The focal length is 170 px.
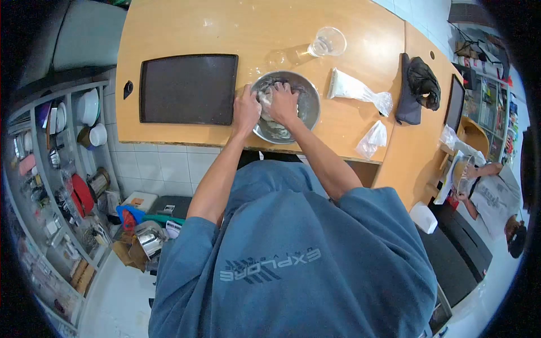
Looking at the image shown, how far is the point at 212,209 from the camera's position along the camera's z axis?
326 mm

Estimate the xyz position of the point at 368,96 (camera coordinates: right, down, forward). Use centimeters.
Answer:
(34.1, -25.5, 49.1)

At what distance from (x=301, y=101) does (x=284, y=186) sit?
11.25 inches

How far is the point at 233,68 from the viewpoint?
48.1 centimetres

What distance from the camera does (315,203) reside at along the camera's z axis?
0.336 meters

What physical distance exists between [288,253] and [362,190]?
7.44 inches

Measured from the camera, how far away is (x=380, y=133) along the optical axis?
58.5cm

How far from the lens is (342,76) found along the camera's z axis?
0.482 m

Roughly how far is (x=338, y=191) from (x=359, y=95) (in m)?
0.369

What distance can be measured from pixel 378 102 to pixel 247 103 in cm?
45.2

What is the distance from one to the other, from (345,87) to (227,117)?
1.338ft

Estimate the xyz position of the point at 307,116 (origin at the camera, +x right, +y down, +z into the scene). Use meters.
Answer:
(0.117, -0.171, 0.527)

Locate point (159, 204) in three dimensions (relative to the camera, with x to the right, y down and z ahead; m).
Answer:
(-0.995, 0.312, 1.298)

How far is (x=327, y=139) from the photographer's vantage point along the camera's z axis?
61.3 centimetres

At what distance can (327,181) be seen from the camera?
14.93 inches

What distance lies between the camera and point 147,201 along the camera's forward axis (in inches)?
50.85

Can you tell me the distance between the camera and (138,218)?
3.551 feet
